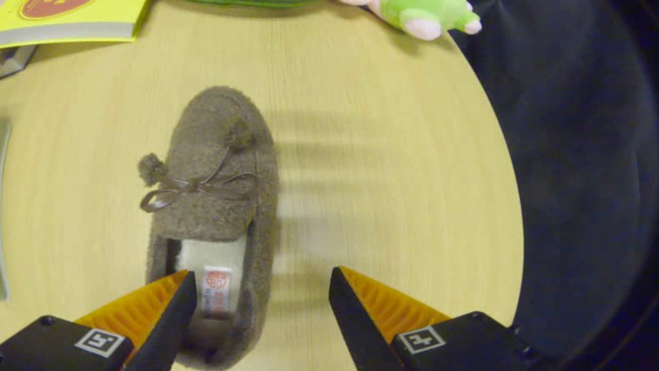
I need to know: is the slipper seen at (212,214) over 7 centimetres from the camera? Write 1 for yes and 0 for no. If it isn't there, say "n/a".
1
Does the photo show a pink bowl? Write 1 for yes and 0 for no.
0
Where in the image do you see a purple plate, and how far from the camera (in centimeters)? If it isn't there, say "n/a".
n/a
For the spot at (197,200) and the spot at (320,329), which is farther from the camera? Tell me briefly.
That would be the spot at (320,329).
